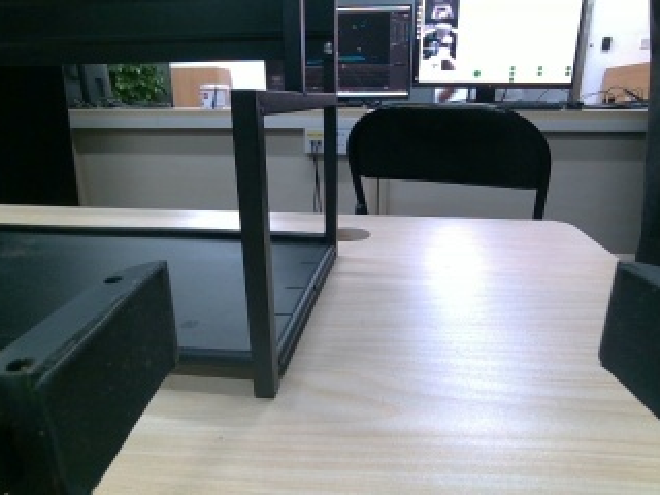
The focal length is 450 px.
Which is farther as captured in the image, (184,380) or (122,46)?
(122,46)

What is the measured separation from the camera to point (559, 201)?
1.512 m

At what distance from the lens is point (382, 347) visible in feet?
0.907

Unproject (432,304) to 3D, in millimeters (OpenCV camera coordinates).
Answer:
(77, 43, 335)

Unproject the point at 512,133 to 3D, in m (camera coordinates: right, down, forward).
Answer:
(0.377, -0.236, 0.910)

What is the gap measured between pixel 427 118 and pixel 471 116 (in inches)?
3.56

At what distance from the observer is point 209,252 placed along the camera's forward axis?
410mm

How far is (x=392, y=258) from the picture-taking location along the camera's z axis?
43.6cm

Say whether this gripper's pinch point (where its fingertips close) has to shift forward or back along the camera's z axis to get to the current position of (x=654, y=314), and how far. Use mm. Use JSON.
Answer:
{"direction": "back", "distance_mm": 27}

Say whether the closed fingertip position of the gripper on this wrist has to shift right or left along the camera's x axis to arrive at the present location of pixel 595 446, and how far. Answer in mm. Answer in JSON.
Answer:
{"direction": "right", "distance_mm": 104}

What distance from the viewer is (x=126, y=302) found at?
0.075 metres

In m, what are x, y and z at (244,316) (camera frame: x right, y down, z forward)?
(-0.055, 0.044, 0.290)

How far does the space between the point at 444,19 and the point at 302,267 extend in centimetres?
166.0

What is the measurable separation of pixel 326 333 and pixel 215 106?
1651 mm

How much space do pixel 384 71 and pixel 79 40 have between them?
1636mm

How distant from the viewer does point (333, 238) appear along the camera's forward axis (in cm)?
43.3

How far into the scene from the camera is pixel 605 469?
17.9 centimetres

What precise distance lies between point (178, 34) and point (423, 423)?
347mm

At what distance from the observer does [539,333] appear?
29.1cm

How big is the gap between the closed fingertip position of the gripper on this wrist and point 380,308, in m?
0.223

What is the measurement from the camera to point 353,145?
1061 millimetres

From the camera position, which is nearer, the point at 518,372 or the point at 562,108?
the point at 518,372

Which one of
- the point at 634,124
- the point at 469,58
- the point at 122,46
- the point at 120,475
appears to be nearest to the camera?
the point at 120,475

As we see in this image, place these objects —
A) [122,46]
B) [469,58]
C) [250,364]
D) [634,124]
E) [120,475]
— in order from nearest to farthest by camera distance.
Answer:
[120,475] → [250,364] → [122,46] → [634,124] → [469,58]

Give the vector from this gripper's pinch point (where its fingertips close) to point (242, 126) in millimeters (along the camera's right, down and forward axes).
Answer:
(-44, -51, 48)

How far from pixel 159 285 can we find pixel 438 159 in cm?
98.8
